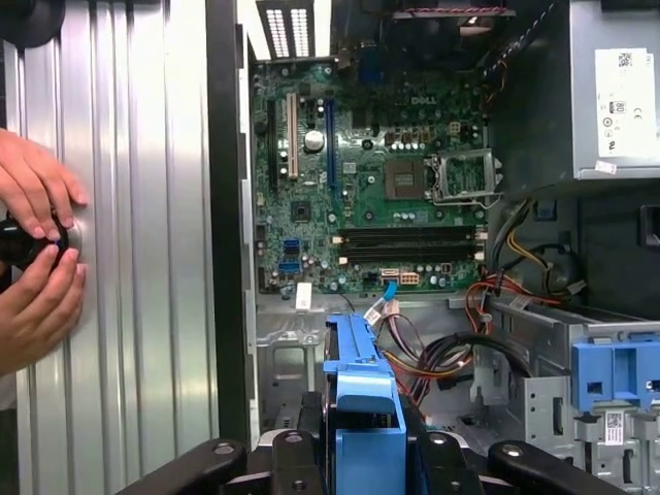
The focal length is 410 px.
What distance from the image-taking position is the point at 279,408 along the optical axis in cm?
44.6

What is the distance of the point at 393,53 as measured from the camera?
1.159 ft

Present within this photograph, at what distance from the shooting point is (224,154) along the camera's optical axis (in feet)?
0.90

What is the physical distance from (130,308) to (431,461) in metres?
0.42

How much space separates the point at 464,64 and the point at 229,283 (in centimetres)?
28.5

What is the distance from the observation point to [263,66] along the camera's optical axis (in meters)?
0.42

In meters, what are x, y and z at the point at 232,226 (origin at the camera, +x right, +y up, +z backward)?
(-0.065, 0.018, -0.273)

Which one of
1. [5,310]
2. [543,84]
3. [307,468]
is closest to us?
[307,468]

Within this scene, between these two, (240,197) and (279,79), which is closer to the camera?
(240,197)

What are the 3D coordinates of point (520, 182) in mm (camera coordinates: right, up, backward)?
(174, 65, -371)

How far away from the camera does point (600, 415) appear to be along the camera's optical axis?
0.29 metres

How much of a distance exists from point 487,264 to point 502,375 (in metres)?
0.11

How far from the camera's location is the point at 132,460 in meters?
0.45

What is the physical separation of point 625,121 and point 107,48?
494 millimetres

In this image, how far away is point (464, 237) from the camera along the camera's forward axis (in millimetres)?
427

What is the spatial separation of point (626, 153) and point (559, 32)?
103 mm

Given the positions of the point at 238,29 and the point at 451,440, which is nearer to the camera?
the point at 451,440

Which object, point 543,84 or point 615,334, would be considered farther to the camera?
point 543,84

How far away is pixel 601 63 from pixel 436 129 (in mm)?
162

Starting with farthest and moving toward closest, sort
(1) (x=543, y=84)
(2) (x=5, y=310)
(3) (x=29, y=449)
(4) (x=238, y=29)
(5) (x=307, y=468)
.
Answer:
(3) (x=29, y=449) > (2) (x=5, y=310) > (1) (x=543, y=84) > (4) (x=238, y=29) > (5) (x=307, y=468)

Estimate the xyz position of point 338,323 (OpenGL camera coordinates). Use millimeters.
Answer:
(5, -39, -227)

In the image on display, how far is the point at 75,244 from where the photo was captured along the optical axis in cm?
43.8

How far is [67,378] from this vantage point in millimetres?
447
